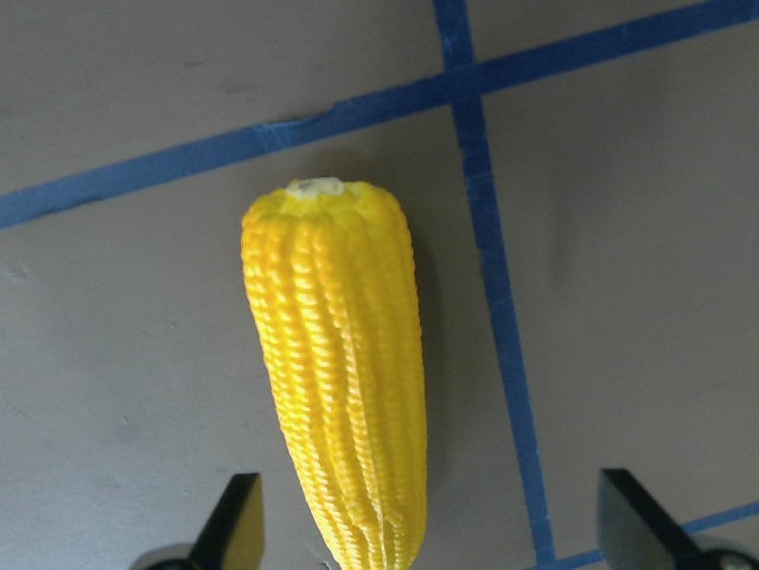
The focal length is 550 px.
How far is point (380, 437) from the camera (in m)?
0.173
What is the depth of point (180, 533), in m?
0.241
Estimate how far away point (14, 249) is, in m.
0.181
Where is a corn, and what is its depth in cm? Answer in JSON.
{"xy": [327, 255], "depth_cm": 14.8}
